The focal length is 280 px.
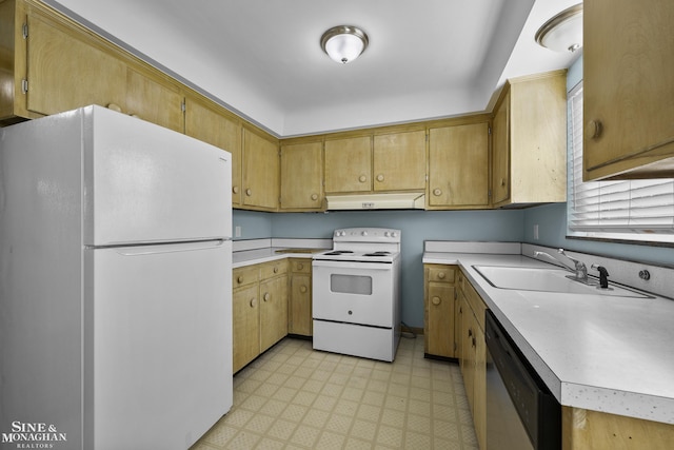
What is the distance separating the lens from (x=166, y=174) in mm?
1245

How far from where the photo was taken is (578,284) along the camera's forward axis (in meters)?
1.36

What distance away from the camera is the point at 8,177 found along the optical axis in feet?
3.85

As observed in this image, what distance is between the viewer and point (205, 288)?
147cm

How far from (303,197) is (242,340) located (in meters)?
1.52

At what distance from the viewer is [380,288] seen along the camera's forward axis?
2.36 m

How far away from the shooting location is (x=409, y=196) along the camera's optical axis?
259cm

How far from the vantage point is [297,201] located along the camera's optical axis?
3.04 meters

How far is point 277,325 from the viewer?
2.62 meters

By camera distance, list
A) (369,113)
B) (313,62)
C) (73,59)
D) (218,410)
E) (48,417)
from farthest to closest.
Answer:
(369,113)
(313,62)
(218,410)
(73,59)
(48,417)

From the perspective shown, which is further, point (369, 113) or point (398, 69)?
point (369, 113)

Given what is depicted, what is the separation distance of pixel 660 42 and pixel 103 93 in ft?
6.85

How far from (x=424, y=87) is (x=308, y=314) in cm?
233

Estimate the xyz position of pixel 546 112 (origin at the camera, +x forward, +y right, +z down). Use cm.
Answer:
(178, 133, -72)

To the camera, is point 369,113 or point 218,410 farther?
point 369,113

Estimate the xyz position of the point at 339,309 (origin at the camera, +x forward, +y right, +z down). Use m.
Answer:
(2.49, 0.02, 0.75)

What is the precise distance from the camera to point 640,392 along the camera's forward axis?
0.48m

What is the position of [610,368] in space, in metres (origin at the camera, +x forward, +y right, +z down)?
(0.55, 0.54, 0.28)

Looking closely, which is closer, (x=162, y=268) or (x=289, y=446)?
(x=162, y=268)

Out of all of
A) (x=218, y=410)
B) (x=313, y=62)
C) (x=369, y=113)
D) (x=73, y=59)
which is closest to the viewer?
(x=73, y=59)

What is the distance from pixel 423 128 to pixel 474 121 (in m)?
0.43

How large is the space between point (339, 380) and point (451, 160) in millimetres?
2074

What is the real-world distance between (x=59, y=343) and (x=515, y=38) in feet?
8.03
